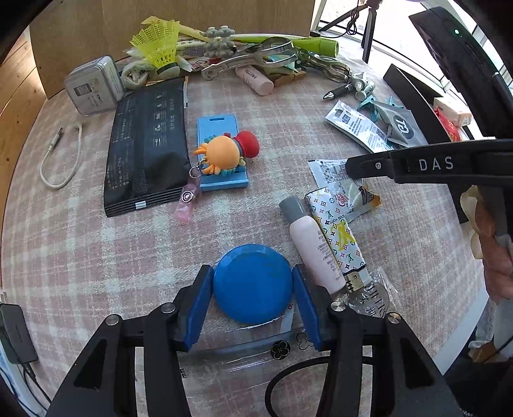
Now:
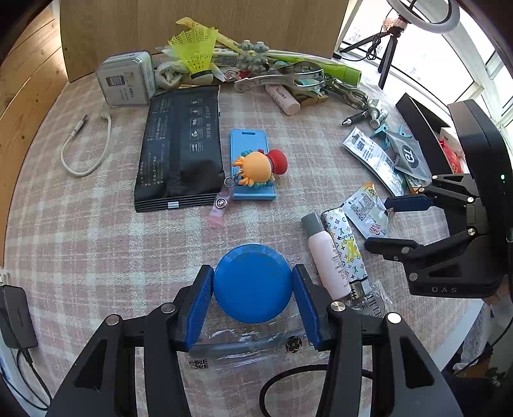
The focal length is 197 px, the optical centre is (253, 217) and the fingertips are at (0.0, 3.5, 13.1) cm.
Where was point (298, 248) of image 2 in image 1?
[279, 239]
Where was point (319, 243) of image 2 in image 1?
[302, 230]
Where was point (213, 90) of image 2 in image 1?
[178, 82]
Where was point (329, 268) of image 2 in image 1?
[316, 258]
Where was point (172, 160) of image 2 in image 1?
[137, 159]
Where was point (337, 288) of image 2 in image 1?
[327, 281]
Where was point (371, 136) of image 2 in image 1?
[358, 108]
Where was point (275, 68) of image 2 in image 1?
[242, 49]
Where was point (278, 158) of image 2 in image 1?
[247, 140]
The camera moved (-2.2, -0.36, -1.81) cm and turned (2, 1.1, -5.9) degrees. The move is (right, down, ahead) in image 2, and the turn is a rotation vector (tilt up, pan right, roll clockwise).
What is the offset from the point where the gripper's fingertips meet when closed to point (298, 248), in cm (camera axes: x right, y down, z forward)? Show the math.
Same point in image 1: (279, 239)
Lens distortion: small
Corrected for the turn = (279, 239) rotated by (-2, -1.1, 5.9) degrees = (273, 248)
Shift in x = 273 − 298 = -25 px
Pixels from centre = 273 − 253 = 20 px
Depth = (focal length × move right − pixels from centre × move ahead) ÷ shift = (197 × (-2.2) − 20 × (-1.81)) ÷ (-25) = (-433.4 − (-36.2)) ÷ (-25) = -397.2 ÷ (-25) = 15.9 cm
Right of the camera = (x − centre x) × depth ÷ focal length = (298 − 253) × 15.9 ÷ 197 = 3.6 cm
Down from the camera = (y − centre y) × depth ÷ focal length = (248 − 217) × 15.9 ÷ 197 = 2.5 cm
From the fingertips = (right, down, depth) − fingertips = (3.6, 2.5, 15.9) − (0.0, 3.5, 13.1) = (3.6, -1.0, 2.8) cm
Would closing now pinch that exact spot? no
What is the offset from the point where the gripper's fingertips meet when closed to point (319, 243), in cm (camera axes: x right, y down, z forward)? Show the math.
Same point in image 1: (302, 230)
Lens distortion: too large to triangulate
Estimated depth ≈ 14.2 cm
Right of the camera ≈ 5.0 cm
Down from the camera ≈ 1.9 cm
From the fingertips = (right, down, depth) − fingertips = (5.0, 1.9, 14.2) − (0.0, 3.5, 13.1) = (5.0, -1.6, 1.1) cm
Would closing now pinch that exact spot? no
